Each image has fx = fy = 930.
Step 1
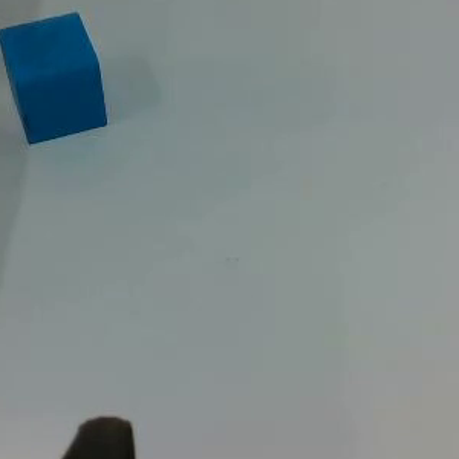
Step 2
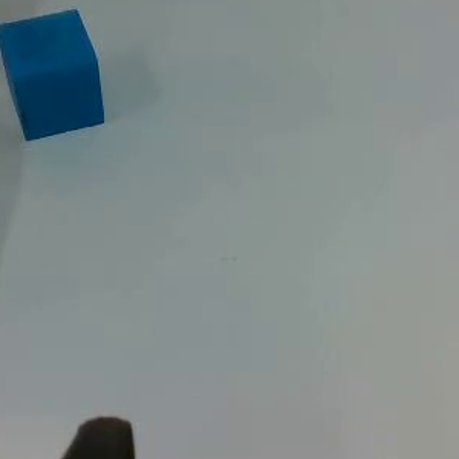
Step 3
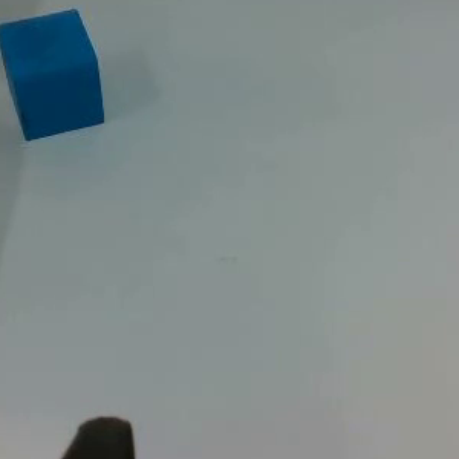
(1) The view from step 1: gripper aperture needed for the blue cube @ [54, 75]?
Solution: Roughly 5.1cm
